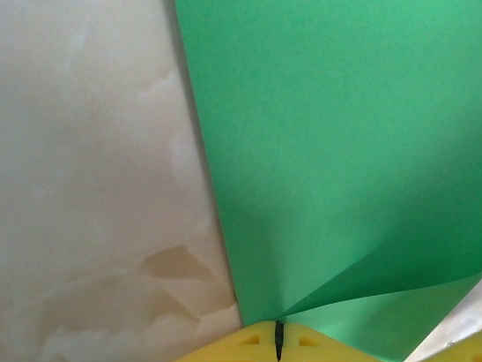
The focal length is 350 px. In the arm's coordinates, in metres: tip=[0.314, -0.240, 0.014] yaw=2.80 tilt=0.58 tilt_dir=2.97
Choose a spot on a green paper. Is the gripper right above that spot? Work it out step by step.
Green paper: pixel (344, 115)
Where the gripper would land: (275, 337)
Offset right in the picture ≈ 0.018 m
Offset up in the picture ≈ 0.059 m
Picture right, in the arm's axes = (cos(yaw), sin(yaw)) = (cos(2.80), sin(2.80)) = (-0.942, 0.335)
Picture up, in the arm's axes = (-sin(yaw), cos(yaw)) = (-0.335, -0.942)
Move = offset right × picture right + offset up × picture up = 0.018 × (-0.942, 0.335) + 0.059 × (-0.335, -0.942) = (-0.037, -0.050) m
New position = tip + move = (0.314, -0.240) + (-0.037, -0.050) = (0.277, -0.290) m
Length of the move = √((-0.037)² + (-0.050)²) = 0.062 m
Lined up (within 0.02 m)? 0.062 ≥ 0.02, so no
